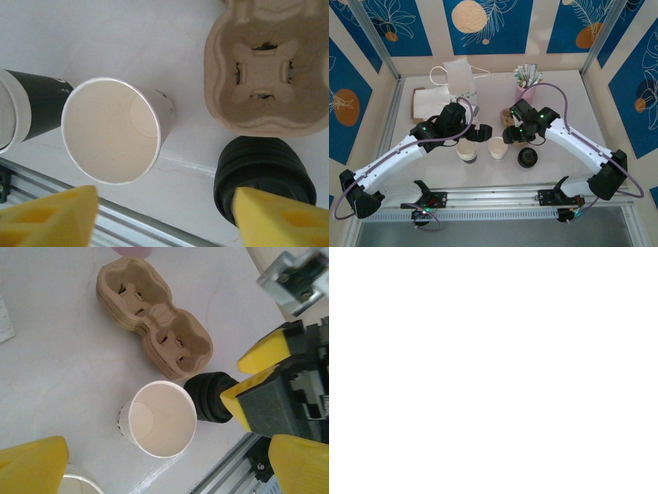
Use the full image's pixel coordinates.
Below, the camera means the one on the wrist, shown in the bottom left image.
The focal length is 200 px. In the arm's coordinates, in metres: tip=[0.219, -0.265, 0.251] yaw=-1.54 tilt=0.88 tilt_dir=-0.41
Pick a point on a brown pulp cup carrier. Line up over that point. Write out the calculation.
Brown pulp cup carrier: at (154, 319)
Spot straight below the gripper: (93, 440)
Error right in the picture ≈ 0.061 m
Error up in the picture ≈ 0.175 m
Picture right, in the arm's axes = (cos(yaw), sin(yaw)) = (cos(-1.54), sin(-1.54)) = (0.031, -1.000)
Picture up, in the arm's axes = (-sin(yaw), cos(yaw)) = (1.000, 0.031)
Move = error right × picture right + error up × picture up = 0.061 × (0.031, -1.000) + 0.175 × (1.000, 0.031) = (0.177, -0.056) m
New position = tip + move = (0.219, -0.265) + (0.177, -0.056) = (0.396, -0.321) m
Length of the move = √(0.177² + (-0.056)²) = 0.186 m
Lined up before moving (within 0.02 m)? 0.186 ≥ 0.02, so no
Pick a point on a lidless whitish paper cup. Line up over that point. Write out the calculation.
Lidless whitish paper cup: at (159, 419)
Spot straight below the gripper: (93, 440)
Error right in the picture ≈ 0.096 m
Error up in the picture ≈ 0.032 m
Picture right, in the arm's axes = (cos(yaw), sin(yaw)) = (cos(-1.54), sin(-1.54)) = (0.031, -1.000)
Picture up, in the arm's axes = (-sin(yaw), cos(yaw)) = (1.000, 0.031)
Move = error right × picture right + error up × picture up = 0.096 × (0.031, -1.000) + 0.032 × (1.000, 0.031) = (0.035, -0.095) m
New position = tip + move = (0.219, -0.265) + (0.035, -0.095) = (0.254, -0.360) m
Length of the move = √(0.035² + (-0.095)²) = 0.101 m
Lined up before moving (within 0.02 m)? 0.101 ≥ 0.02, so no
